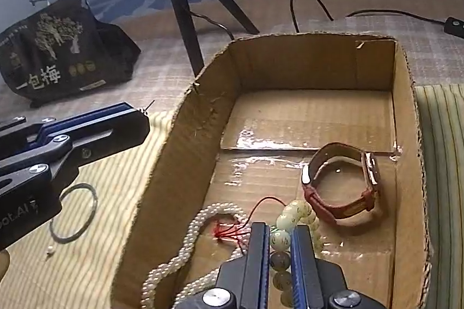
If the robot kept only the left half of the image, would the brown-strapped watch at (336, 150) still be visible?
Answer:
no
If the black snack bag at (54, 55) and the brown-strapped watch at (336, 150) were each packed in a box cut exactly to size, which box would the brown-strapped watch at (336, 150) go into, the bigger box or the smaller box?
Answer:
the smaller box
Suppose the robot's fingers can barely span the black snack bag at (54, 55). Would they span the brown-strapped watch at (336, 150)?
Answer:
yes
